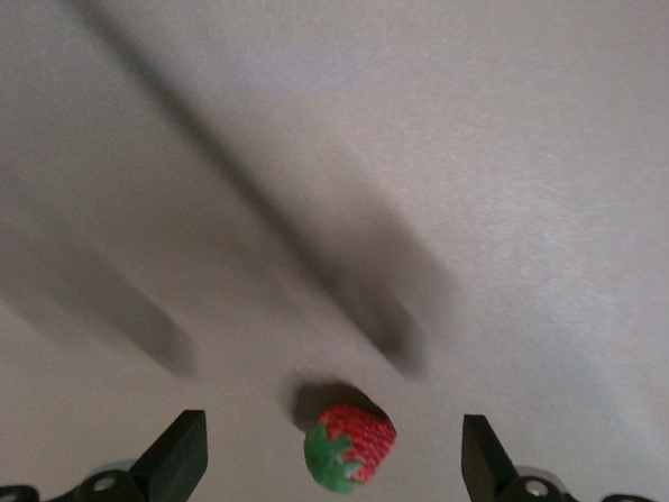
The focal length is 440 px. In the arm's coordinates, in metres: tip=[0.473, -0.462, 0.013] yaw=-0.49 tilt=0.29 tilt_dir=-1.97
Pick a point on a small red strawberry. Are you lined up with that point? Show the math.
Small red strawberry: pixel (348, 443)
Where the gripper would land: (335, 437)
Gap right in the picture ≈ 0.005 m
Gap up in the picture ≈ -0.002 m
Picture right, in the arm's axes = (cos(yaw), sin(yaw)) = (cos(-0.49), sin(-0.49)) = (0.882, -0.471)
Picture up, in the arm's axes = (-sin(yaw), cos(yaw)) = (0.471, 0.882)
Move = gap right × picture right + gap up × picture up = 0.005 × (0.882, -0.471) + (-0.002) × (0.471, 0.882) = (0.003, -0.004) m
New position = tip + move = (0.473, -0.462) + (0.003, -0.004) = (0.476, -0.466) m
Length of the move = √(0.003² + (-0.004)²) = 0.005 m
Lined up (within 0.02 m)? 0.005 < 0.02, so yes
